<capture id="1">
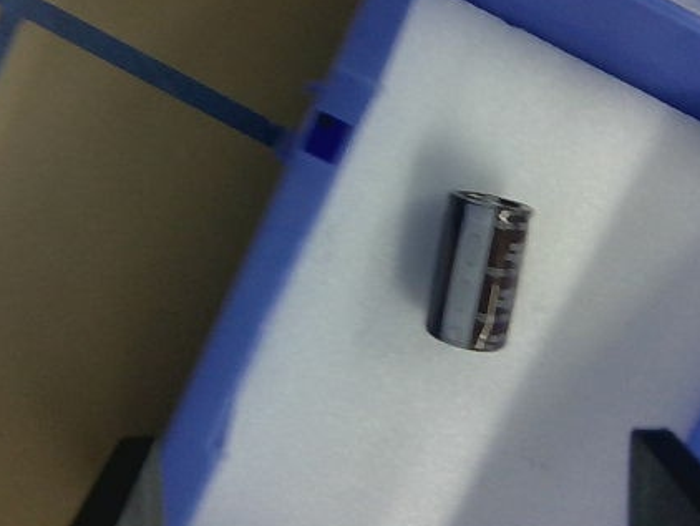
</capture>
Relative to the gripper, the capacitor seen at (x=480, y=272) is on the right.
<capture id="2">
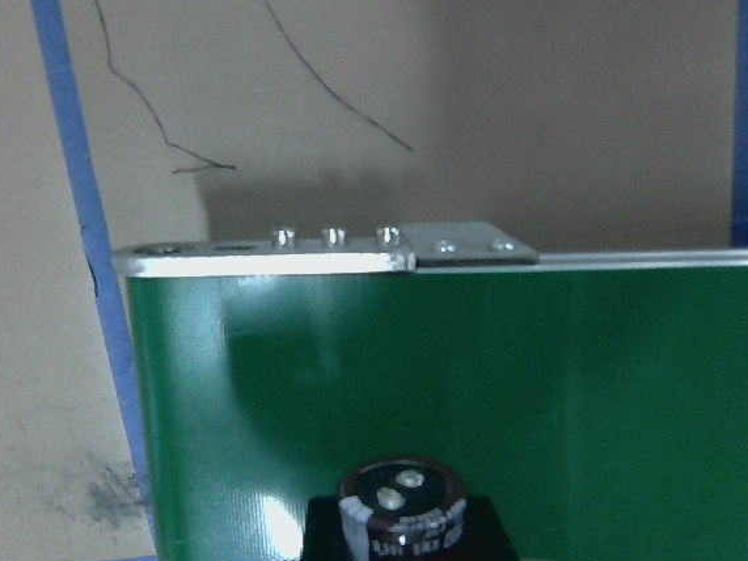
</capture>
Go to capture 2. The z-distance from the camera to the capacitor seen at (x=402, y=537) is 13.1cm.
